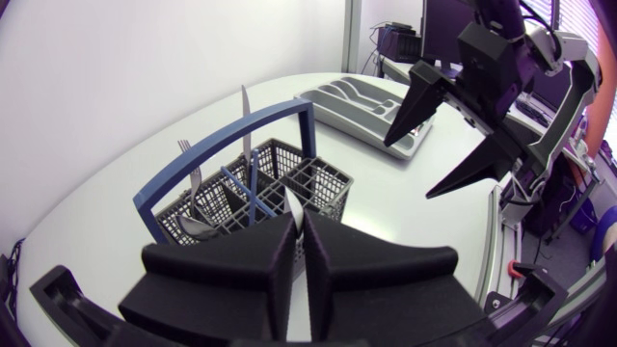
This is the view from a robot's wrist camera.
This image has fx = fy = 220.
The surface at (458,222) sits 13 in from the camera.
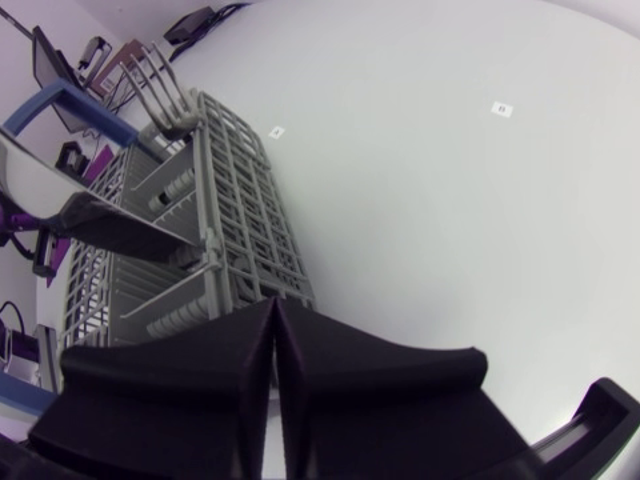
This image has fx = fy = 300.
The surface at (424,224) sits 8 in from the camera.
